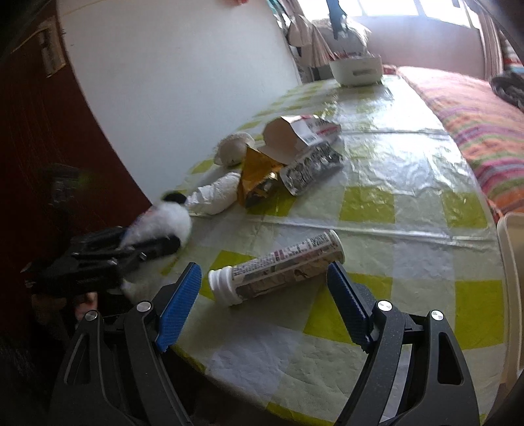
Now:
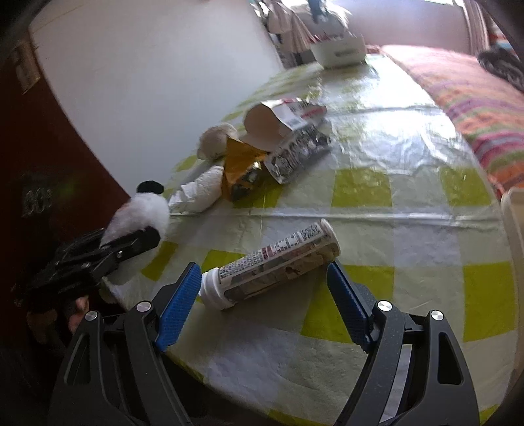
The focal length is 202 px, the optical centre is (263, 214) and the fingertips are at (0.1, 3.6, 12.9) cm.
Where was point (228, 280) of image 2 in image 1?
[241, 278]
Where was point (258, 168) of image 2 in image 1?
[274, 179]
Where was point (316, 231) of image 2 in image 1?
[325, 240]
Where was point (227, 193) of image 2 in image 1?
[242, 199]
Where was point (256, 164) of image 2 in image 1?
[272, 175]
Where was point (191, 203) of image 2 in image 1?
[206, 205]
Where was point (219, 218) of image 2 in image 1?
[232, 221]
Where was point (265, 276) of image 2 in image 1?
[275, 276]
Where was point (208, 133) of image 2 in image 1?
[227, 140]
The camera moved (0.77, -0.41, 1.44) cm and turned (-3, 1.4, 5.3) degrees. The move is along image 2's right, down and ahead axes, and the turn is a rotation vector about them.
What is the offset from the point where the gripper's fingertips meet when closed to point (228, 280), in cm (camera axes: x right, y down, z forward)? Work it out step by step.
In image 1: (241, 278)
Lens distortion: small
With the camera's turn undone = (241, 278) rotated by (3, -1.4, -5.3) degrees = (242, 269)
Parallax in x = 242 - 228 = 14 px
Pixels from centre = 242 - 263 = -21 px
Depth = (focal length * move right - pixels from centre * move ahead) / parallax = (202 * 0.77 - (-21) * 1.44) / 14 = (155.54 - (-30.24)) / 14 = 185.78 / 14 = 13.3 cm
Right of the camera ~ -2.4 cm
Down from the camera ~ 4.6 cm
From the fingertips = (right, down, depth) - fingertips = (-2.4, 4.6, 13.3) - (0.1, 3.6, 12.9) = (-2.5, 1.0, 0.4) cm
Between the fingers? maybe
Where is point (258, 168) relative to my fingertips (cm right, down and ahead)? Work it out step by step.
In image 1: (274, 179)
Lens distortion: small
With the camera's turn undone = (274, 179) rotated by (3, -1.4, -5.3) degrees = (265, 167)
Parallax in x = 265 - 258 = 7 px, too small to triangulate
Depth by eye ~ 20.7 cm
Right of the camera = (x - centre x) * depth / focal length = (258 - 263) * 20.7 / 202 = -0.5 cm
Down from the camera = (y - centre y) * depth / focal length = (168 - 214) * 20.7 / 202 = -4.7 cm
From the fingertips = (right, down, depth) - fingertips = (-0.5, -4.7, 20.7) - (0.1, 3.6, 12.9) = (-0.6, -8.3, 7.8) cm
Between the fingers? no
